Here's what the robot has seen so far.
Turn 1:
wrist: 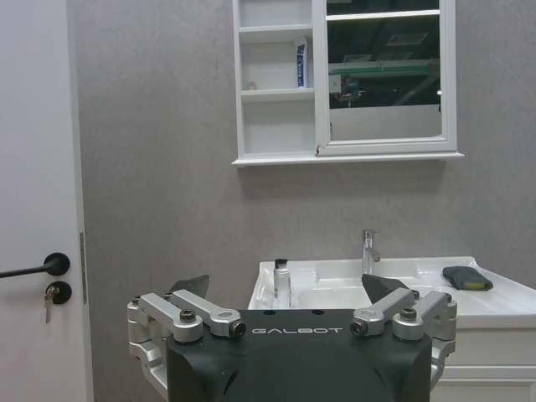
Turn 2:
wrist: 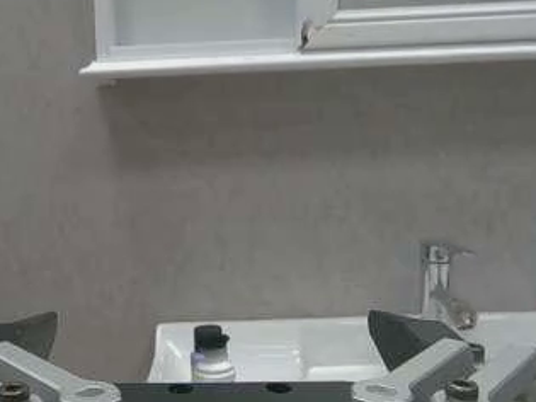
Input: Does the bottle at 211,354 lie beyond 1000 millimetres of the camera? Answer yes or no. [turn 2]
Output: no
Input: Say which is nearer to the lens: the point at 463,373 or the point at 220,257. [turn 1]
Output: the point at 463,373
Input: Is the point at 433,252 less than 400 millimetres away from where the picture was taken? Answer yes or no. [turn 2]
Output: no
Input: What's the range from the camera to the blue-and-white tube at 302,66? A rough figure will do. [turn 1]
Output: about 1138 millimetres
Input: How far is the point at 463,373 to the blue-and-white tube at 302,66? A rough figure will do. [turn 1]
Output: about 1015 millimetres
